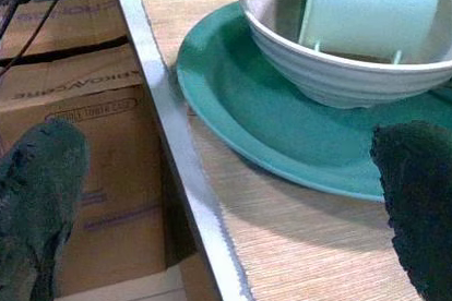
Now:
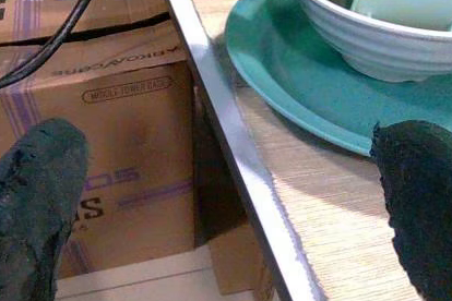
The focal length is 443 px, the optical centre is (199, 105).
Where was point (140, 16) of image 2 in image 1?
[105, 38]
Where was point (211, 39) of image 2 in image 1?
[166, 66]
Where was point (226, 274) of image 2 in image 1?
[196, 295]
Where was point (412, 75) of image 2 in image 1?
[361, 103]
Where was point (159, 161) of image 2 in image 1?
[126, 183]
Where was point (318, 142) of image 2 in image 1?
[267, 171]
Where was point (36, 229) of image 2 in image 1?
on the gripper
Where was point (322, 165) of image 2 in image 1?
[270, 195]
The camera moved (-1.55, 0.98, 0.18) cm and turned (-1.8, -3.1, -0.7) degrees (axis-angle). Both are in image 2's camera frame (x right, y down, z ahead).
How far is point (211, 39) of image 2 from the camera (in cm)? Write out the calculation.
Match in image 1: (166, 66)
Lens distortion: small
Corrected for the turn = (166, 66) rotated by (1.8, 3.1, 0.7) degrees = (191, 52)
Shift in x = 191 - 211 = -20 px
Pixels from centre = 191 - 199 = -8 px
Depth = (focal length * move right - pixels from centre * move ahead) / shift = (443 * (-1.55) - (-8) * 0.18) / (-20) = (-686.65 - (-1.44)) / (-20) = -685.21 / (-20) = 34.3 cm
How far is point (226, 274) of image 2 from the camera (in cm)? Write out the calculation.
Match in image 1: (196, 295)
Lens distortion: small
Corrected for the turn = (196, 295) rotated by (1.8, 3.1, 0.7) degrees = (218, 279)
Shift in x = 218 - 226 = -8 px, too small to triangulate
Depth by eye ~ 83.8 cm
